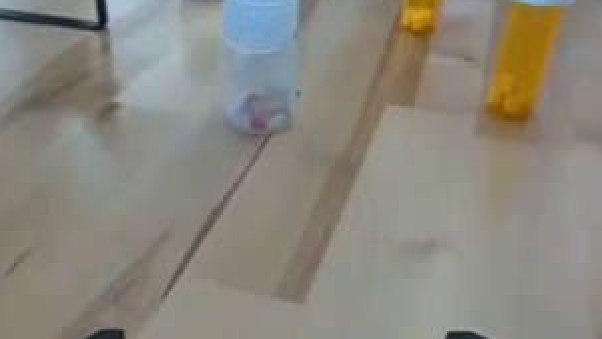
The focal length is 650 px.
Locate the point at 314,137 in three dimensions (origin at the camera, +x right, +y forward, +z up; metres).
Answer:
(0.005, 0.301, 0.014)

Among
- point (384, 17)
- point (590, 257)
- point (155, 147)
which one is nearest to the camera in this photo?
point (590, 257)

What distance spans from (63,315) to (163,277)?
35mm

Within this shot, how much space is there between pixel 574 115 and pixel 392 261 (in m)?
0.15

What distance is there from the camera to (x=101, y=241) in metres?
0.23

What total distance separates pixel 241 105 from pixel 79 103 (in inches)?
3.42

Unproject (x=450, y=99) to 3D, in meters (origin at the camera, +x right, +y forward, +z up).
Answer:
(0.074, 0.343, 0.034)

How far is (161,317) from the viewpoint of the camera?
0.644 ft

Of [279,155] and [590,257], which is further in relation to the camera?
[279,155]

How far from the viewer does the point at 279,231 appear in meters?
0.24

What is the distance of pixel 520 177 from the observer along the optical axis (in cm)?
28.0

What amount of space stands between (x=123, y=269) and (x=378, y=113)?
6.27 inches

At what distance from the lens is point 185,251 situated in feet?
0.74

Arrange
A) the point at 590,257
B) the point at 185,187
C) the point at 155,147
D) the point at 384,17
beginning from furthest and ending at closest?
the point at 384,17 > the point at 155,147 > the point at 185,187 > the point at 590,257

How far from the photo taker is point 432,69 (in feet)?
1.23

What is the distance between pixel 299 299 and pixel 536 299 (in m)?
0.08

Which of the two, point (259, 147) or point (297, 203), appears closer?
point (297, 203)

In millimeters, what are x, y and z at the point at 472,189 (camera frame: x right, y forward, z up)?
(68, 271, -9)

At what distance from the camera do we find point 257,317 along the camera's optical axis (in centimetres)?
20.0

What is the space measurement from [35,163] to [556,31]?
235 millimetres

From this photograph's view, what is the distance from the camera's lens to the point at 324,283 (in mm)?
216

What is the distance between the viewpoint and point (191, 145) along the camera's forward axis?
29.1 centimetres

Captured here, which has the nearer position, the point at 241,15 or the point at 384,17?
the point at 241,15
